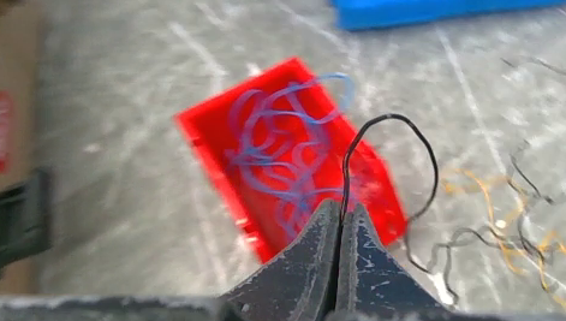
How far off is pixel column 343, row 188 from whoever took this picture?
A. 47.9 centimeters
B. 209.4 centimeters
C. 100.1 centimeters
A.
Which is the more faraway one, pixel column 332, row 253 or pixel column 206, row 107?
A. pixel column 332, row 253
B. pixel column 206, row 107
B.
What's the camera depth reading for pixel column 549, row 297?
A. 21.3 centimeters
B. 10.8 centimeters
C. 42.0 centimeters
C.
